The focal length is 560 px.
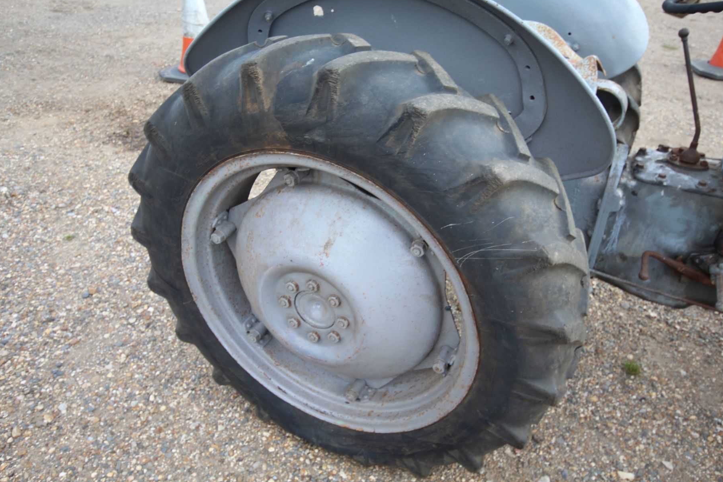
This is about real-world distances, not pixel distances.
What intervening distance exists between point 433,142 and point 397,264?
38 centimetres

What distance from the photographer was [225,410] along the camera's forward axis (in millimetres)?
2015

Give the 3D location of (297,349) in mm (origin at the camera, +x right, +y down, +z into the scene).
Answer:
(-195, 329, 1708)

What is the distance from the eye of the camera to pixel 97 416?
1980 millimetres

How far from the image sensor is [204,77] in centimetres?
139

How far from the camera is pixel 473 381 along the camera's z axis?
1.41 m

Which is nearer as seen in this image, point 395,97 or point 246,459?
point 395,97

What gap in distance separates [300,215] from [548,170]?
25.3 inches

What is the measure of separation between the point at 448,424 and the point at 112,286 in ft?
5.68

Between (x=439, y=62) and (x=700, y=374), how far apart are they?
165 centimetres

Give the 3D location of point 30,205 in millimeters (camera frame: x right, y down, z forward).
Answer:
(-1777, -194, 3036)

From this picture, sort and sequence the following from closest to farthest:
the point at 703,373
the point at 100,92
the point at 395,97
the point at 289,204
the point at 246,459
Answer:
the point at 395,97 < the point at 289,204 < the point at 246,459 < the point at 703,373 < the point at 100,92

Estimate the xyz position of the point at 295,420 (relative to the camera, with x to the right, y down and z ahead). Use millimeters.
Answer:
(-216, 587, 1847)

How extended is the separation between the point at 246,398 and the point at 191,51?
3.79ft

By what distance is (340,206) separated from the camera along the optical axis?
1.47 meters

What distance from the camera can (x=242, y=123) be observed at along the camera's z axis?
4.30ft

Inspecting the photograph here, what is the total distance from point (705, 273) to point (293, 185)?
1247 mm

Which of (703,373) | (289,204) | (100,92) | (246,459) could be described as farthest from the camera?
(100,92)

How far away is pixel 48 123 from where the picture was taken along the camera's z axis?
12.6 feet

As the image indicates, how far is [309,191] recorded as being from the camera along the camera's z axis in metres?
1.52

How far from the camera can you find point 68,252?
275 cm

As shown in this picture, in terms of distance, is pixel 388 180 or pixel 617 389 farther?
pixel 617 389

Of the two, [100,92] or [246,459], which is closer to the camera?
[246,459]
